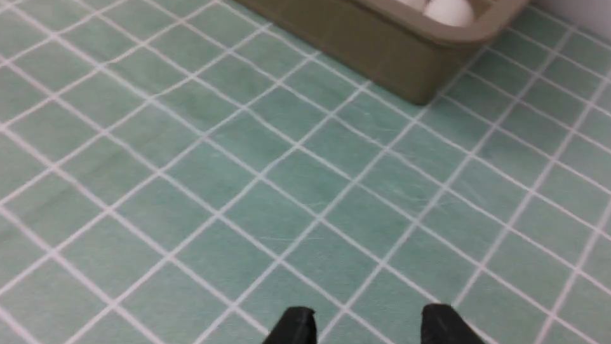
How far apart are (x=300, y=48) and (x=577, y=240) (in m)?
0.253

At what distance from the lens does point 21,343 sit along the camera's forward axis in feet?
0.983

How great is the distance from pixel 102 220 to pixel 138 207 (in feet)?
0.068

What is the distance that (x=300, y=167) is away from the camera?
388 mm

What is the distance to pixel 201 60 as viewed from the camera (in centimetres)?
44.4

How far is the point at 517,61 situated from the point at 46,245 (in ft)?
1.257

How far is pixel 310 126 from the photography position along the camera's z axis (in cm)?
41.3

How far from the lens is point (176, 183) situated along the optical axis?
370 mm

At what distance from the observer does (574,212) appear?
0.386 m

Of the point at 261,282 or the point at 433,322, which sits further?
the point at 261,282

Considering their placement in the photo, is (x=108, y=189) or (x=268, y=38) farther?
(x=268, y=38)

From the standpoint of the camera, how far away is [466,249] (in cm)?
35.8

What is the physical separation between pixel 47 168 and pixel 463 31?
0.269m

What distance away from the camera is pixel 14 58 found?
1.400 ft

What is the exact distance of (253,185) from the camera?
375 millimetres

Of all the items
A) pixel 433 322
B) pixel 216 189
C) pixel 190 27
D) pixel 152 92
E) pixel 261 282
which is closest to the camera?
pixel 433 322

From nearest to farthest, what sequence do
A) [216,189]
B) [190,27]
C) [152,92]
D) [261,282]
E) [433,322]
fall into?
[433,322]
[261,282]
[216,189]
[152,92]
[190,27]

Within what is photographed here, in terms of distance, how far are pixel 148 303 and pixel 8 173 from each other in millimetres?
125

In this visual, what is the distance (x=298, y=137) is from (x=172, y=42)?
12.9 cm

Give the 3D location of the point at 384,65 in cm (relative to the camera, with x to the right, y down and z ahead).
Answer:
(5.8, -7.8, 42.1)

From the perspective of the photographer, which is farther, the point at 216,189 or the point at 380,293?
the point at 216,189

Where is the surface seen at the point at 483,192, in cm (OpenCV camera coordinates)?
(12.2, 1.4, 39.0)

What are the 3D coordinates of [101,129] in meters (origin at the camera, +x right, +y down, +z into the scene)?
(-0.133, -0.027, 0.393)
